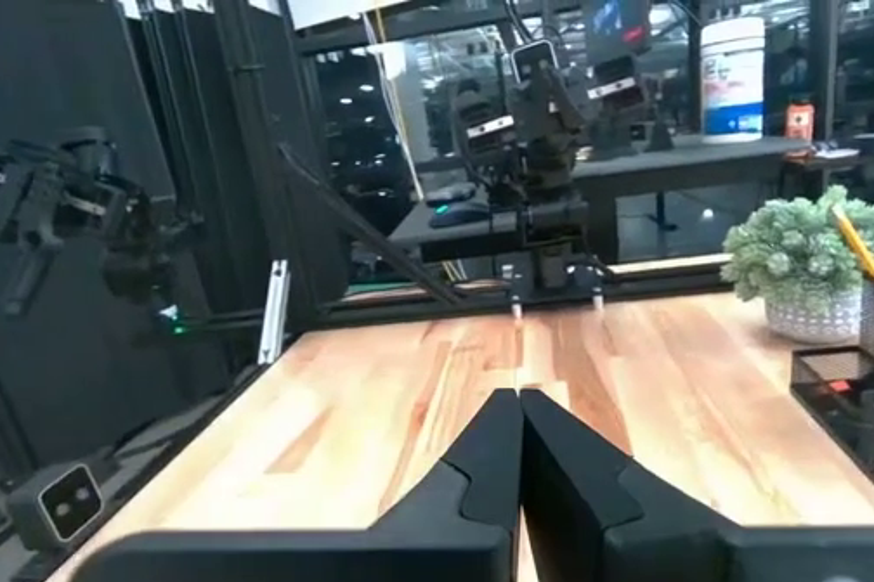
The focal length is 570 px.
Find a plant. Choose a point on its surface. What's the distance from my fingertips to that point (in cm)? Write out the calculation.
Where the fingertips would meet: pixel (525, 410), depth ≈ 10.9 cm
Plant: pixel (795, 262), depth ≈ 50.8 cm
Forward = object depth - fingertip depth = 50.8 - 10.9 = 39.9 cm
Right of the fingertips ≈ 28.3 cm
Down from the fingertips ≈ -6.6 cm
Total distance = √(forward² + right² + down²) = √(39.9² + 28.3² + (-6.6)²) = 49.4 cm
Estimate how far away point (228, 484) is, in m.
0.451
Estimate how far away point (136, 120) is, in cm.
227.9
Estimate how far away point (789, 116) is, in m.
2.332
